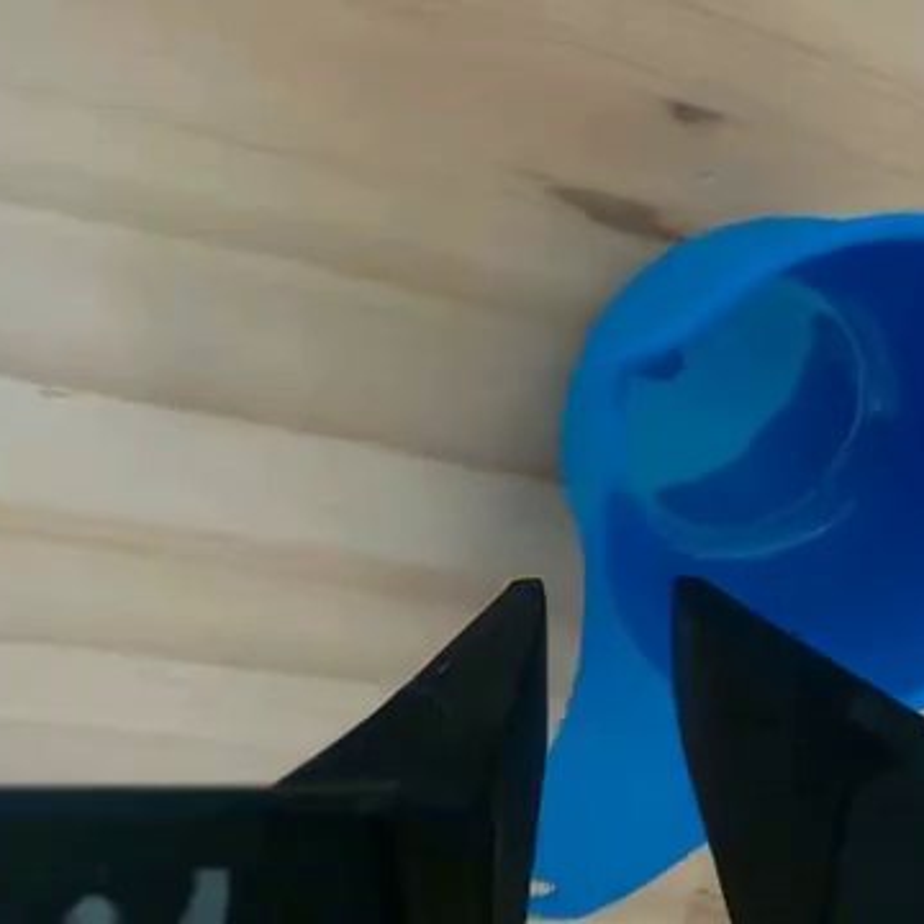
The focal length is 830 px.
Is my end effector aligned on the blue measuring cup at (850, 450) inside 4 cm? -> no
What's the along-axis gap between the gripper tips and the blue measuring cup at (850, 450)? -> 6.4 cm
